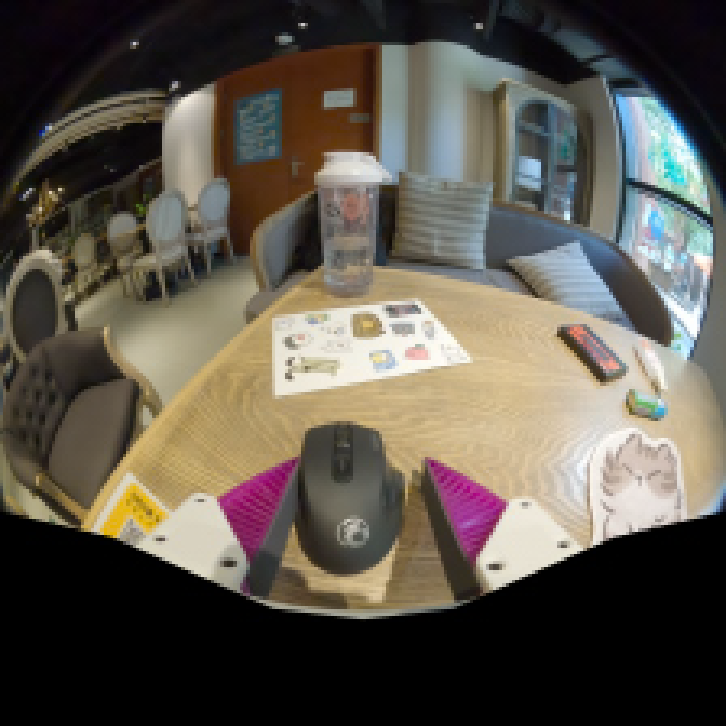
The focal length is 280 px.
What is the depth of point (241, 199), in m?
2.631
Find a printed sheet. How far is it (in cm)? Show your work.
Location: (358, 345)
Edges: (272, 358), (445, 328)
Span in the image = sqrt((445 - 272)^2 + (358 - 328)^2) = 176 px
Actual span ≈ 22.3 cm
Distance from the camera = focal length * actual span / span in the image = 280 * 22.3 / 176 = 35.5 cm
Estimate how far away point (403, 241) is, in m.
1.178
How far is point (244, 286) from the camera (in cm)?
235.7
